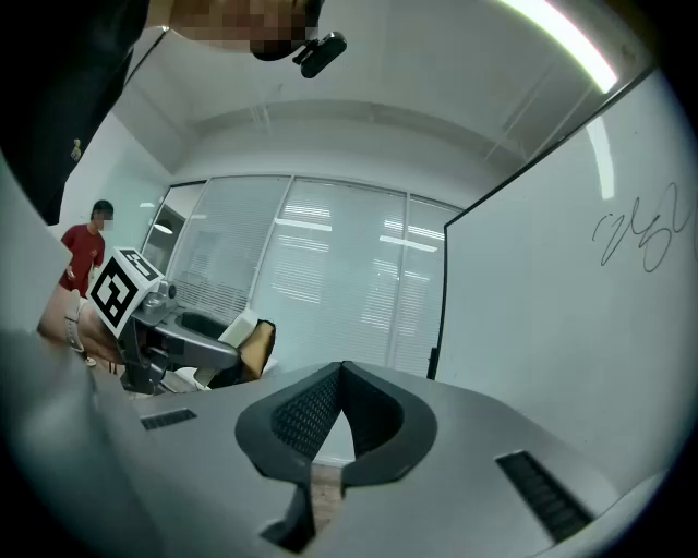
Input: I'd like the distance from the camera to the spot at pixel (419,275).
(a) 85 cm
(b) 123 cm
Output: (b) 123 cm
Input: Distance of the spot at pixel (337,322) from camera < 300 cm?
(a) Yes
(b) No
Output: (a) Yes
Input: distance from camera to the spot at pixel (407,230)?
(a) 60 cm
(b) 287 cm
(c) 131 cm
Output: (c) 131 cm
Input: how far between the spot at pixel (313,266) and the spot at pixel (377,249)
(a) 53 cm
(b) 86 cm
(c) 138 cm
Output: (a) 53 cm
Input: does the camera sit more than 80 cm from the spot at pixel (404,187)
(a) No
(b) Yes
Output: (b) Yes
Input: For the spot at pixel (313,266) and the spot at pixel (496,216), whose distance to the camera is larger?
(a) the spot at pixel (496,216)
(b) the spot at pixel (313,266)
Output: (b) the spot at pixel (313,266)
